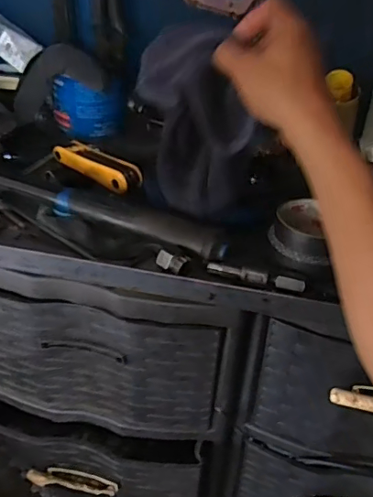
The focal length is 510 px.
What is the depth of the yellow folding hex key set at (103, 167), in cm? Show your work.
Opposite edges: (53, 149), (141, 185)
Real size ~ 11.9 cm
Apparent size = sqrt((141 - 53)**2 + (185 - 149)**2) = 95 px
Depth = focal length * real size / apparent size = 510 * 11.9 / 95 = 63.9 cm
